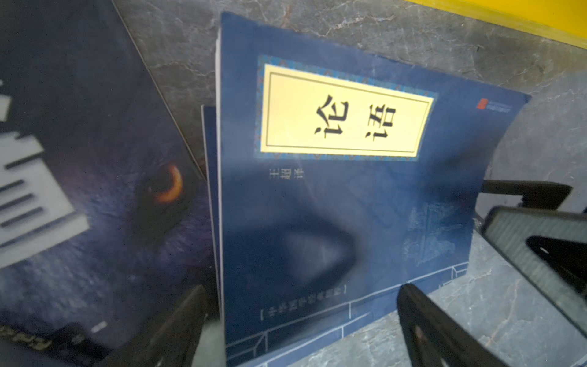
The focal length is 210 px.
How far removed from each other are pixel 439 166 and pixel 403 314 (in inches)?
3.30

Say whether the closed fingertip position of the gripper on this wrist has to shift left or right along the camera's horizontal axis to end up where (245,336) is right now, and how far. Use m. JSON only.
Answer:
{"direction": "left", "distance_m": 0.023}

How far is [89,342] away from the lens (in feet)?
0.29

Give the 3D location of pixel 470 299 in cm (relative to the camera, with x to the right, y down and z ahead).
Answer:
(16.6, 10.6, 19.8)

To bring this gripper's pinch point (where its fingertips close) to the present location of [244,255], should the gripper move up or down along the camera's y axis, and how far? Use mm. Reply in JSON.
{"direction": "up", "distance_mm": 22}

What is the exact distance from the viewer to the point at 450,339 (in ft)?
0.21

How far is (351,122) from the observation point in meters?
0.09

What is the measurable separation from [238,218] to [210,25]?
0.11 meters

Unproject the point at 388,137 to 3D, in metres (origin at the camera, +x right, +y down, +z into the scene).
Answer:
(0.047, -0.020, 0.105)

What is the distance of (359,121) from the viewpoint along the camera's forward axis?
0.10 metres

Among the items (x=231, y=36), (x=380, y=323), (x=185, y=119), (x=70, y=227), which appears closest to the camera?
(x=231, y=36)

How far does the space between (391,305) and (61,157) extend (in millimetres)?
188

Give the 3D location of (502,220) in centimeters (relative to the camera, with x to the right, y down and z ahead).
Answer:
(9.6, 1.8, 9.7)

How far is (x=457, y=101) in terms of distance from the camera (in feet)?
0.38

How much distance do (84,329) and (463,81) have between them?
0.21m

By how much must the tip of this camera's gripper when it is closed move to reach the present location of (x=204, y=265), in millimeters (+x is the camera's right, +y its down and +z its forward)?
(-46, -11, 10)

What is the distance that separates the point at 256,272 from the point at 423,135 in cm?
11.0

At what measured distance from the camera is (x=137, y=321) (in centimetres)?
9.6

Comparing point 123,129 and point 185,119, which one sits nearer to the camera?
point 123,129

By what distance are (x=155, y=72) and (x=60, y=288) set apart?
0.331 ft

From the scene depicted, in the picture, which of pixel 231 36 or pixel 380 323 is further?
pixel 380 323

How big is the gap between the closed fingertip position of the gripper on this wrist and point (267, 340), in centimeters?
2.7

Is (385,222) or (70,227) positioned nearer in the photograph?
(70,227)

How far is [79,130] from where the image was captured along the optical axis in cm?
8.5

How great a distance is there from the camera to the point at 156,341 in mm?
64

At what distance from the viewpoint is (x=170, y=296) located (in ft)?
0.33

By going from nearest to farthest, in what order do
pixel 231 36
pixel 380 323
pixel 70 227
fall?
pixel 231 36 < pixel 70 227 < pixel 380 323
